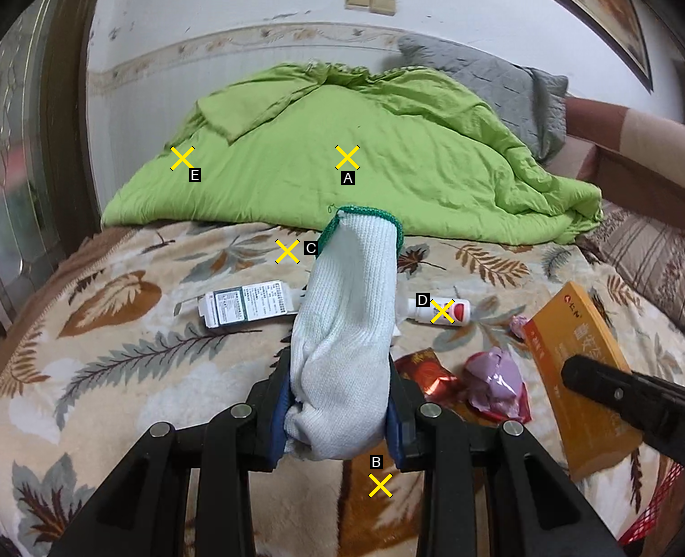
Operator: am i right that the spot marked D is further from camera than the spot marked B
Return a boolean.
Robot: True
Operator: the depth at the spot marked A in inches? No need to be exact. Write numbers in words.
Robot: Twenty-one inches.
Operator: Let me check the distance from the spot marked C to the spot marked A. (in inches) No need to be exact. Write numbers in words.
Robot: Ten inches.
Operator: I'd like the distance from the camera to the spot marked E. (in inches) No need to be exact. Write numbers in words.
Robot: Nineteen inches.
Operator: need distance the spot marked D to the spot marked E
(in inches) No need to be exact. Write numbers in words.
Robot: Twenty-three inches.
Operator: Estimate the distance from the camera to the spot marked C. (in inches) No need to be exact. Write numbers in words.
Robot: Seventeen inches.
